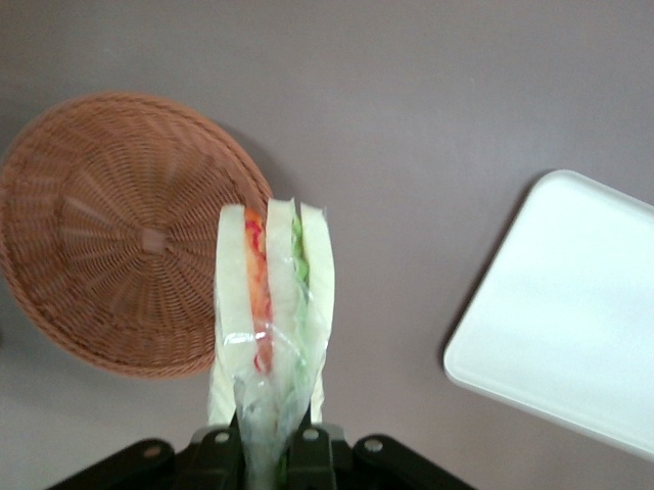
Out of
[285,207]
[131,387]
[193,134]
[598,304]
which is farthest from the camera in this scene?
[131,387]

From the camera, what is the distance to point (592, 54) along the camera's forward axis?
393mm

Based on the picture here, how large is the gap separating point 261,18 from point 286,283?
35.1 centimetres

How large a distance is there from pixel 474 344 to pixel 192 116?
0.392 m

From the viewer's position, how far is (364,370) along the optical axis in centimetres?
48.3

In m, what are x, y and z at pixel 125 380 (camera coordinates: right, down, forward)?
(-0.256, 0.163, 0.493)

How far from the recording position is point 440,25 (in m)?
0.389

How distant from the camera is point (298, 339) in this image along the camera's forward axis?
13.3 cm

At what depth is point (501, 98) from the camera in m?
0.404

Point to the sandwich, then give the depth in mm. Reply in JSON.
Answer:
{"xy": [272, 317], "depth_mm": 135}

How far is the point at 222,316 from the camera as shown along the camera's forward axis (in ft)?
0.444

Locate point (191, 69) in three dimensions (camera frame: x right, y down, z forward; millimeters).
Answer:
(-141, -184, 403)

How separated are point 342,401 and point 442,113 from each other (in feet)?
1.168

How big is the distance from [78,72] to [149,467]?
0.444 meters

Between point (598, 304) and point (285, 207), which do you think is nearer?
point (285, 207)

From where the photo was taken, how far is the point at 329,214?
0.437m

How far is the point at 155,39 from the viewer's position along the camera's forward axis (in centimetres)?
39.7

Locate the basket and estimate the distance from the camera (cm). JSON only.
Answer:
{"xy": [112, 235], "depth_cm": 43.4}

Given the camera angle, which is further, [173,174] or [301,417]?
[173,174]

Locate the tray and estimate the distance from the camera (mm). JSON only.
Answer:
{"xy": [572, 317], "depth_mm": 458}
